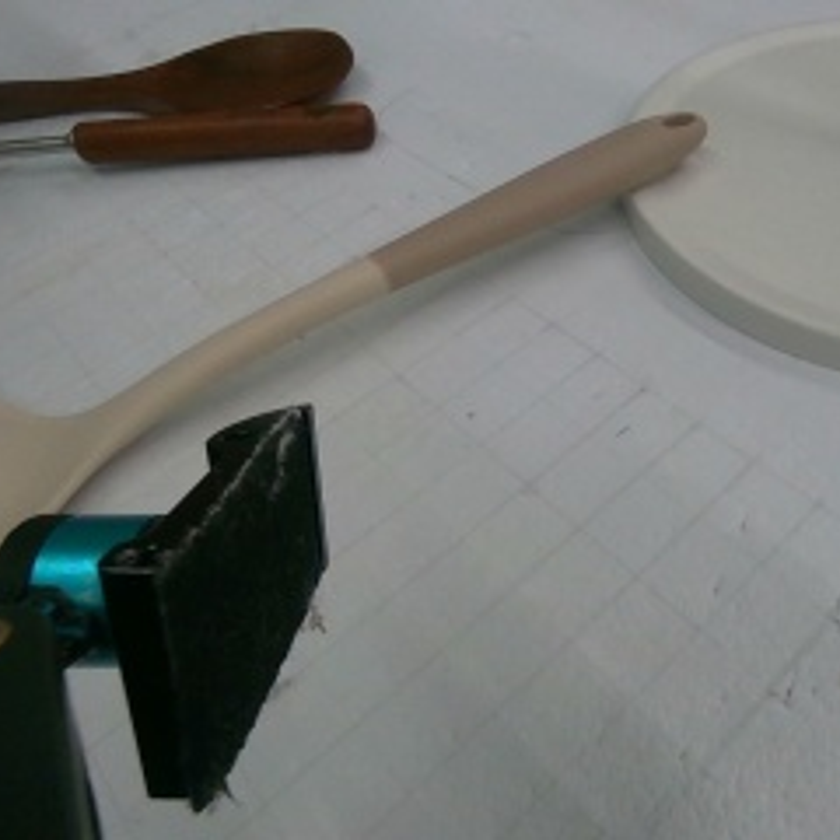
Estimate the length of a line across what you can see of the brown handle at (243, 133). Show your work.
Actual span ≈ 12.4 cm
Endpoints: (75, 146), (372, 124)
Span in the image = sqrt((372 - 75)^2 + (146 - 124)^2) = 298 px
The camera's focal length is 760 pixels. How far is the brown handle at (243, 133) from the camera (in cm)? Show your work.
Distance from the camera = focal length * actual span / span in the image = 760 * 12.4 / 298 = 31.6 cm
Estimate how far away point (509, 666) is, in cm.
17.5
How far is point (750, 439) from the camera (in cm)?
20.9
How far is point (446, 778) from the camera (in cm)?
16.1
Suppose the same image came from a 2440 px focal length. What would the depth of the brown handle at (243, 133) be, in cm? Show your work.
Distance from the camera = focal length * actual span / span in the image = 2440 * 12.4 / 298 = 101.5 cm
